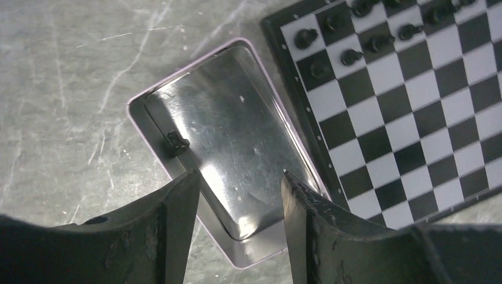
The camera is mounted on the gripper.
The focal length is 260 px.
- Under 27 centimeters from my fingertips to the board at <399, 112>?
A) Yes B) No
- A
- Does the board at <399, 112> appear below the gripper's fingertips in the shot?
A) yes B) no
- B
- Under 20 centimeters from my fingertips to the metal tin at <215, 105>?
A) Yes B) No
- A
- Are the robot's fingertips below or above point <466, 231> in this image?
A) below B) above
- B
